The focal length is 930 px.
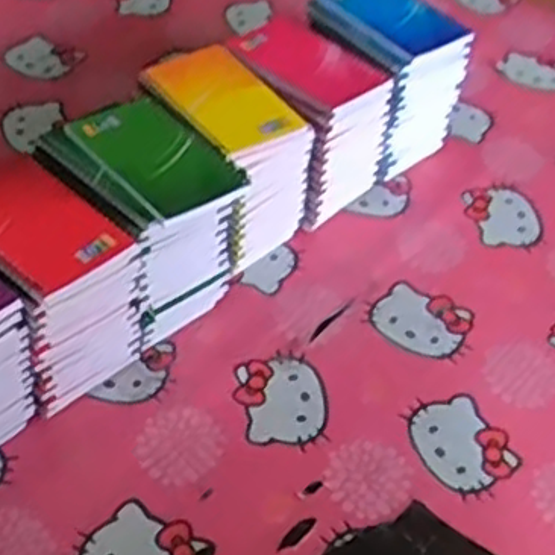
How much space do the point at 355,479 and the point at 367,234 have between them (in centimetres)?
28.0

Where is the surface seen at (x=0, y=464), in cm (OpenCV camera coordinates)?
(-19.9, 13.5, 66.0)

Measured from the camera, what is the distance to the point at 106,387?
0.72 meters

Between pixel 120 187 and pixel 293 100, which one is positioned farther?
pixel 293 100

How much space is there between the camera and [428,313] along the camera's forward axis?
2.693 ft

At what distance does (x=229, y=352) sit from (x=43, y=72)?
0.43 meters

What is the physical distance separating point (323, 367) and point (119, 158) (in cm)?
23.5

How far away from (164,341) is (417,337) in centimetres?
21.6

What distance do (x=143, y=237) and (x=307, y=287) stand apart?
196 millimetres

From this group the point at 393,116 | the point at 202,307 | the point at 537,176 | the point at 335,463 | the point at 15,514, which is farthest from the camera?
the point at 537,176

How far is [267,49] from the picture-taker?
2.838 feet

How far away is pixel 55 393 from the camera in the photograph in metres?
0.68

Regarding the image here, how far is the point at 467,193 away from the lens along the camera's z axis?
0.94m

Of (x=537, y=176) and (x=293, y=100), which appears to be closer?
(x=293, y=100)

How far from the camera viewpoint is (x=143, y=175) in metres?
0.68

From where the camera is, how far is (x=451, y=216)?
0.91 m

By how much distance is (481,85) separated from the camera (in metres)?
1.06

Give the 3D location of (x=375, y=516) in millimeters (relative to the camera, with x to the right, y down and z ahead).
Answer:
(70, 173, 673)

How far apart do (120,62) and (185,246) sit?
400 millimetres

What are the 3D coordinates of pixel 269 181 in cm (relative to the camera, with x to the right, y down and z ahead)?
(-0.8, -8.4, 82.0)

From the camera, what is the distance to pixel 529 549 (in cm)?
67.1

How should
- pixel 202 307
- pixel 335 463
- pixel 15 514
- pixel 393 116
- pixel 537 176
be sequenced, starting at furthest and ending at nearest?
pixel 537 176 > pixel 393 116 > pixel 202 307 > pixel 335 463 > pixel 15 514

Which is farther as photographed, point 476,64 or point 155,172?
point 476,64
